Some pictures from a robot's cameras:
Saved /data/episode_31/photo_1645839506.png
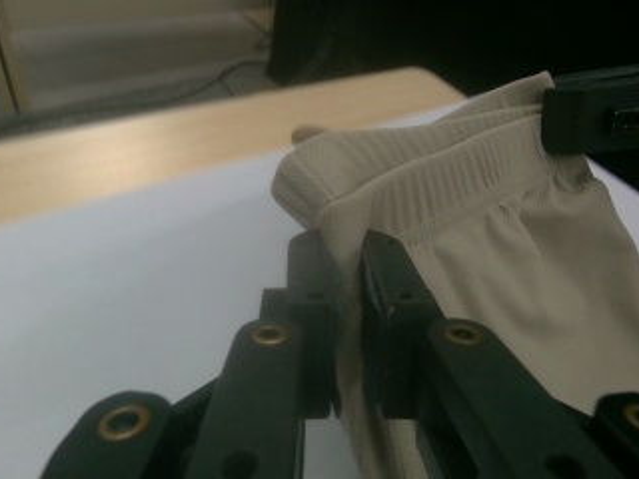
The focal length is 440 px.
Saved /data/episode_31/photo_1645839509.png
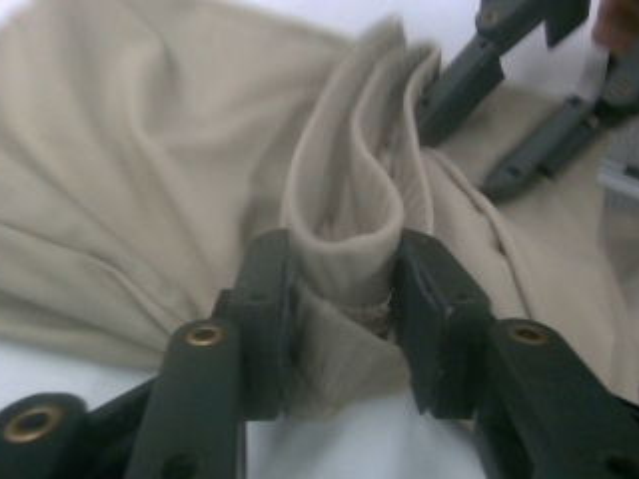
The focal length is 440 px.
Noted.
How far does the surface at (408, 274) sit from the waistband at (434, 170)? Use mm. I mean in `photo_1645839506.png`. They're about 68 mm apart.
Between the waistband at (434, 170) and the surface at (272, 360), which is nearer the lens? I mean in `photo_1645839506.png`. It looks like the surface at (272, 360) is nearer.
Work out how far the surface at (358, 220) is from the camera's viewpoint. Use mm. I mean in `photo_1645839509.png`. The depth is 123 mm.
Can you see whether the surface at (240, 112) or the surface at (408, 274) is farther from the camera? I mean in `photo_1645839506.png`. The surface at (240, 112) lies farther out.
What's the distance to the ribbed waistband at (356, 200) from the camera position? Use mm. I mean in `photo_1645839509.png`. Maybe 124 mm.
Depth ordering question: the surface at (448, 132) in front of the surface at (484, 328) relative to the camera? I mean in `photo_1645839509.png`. no
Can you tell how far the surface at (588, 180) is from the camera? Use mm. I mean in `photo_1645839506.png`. Roughly 176 mm from the viewpoint.
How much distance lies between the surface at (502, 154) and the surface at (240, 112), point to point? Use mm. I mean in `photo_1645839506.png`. Just about 291 mm.
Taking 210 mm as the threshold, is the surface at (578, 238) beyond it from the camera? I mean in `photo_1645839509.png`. no
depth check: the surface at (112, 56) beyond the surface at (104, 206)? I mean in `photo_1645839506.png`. yes
